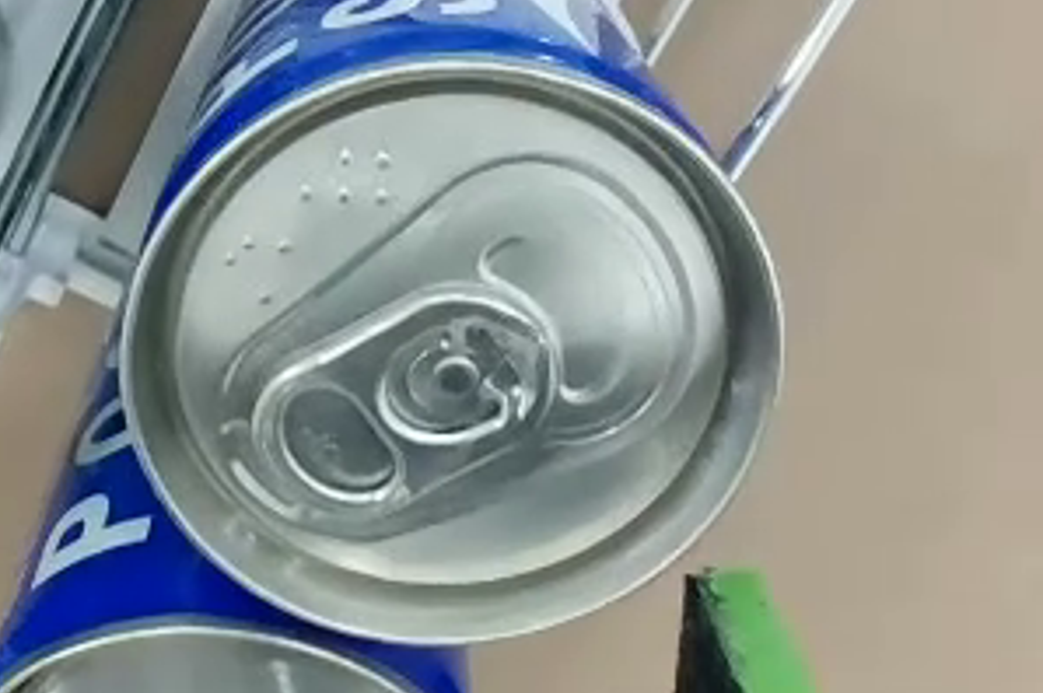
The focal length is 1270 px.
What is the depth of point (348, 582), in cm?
10.5
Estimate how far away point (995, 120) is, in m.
0.24
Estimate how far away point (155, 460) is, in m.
0.10
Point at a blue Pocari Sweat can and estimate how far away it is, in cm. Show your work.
Pixel: (456, 292)
Opposite edges: (172, 174), (764, 417)
Size in pixels = √((764 - 172)² + (417 - 174)²) = 640 px
Real size ≈ 5.0 cm
Distance = focal length × real size / size in pixels = 1270 × 5.0 / 640 = 9.9 cm
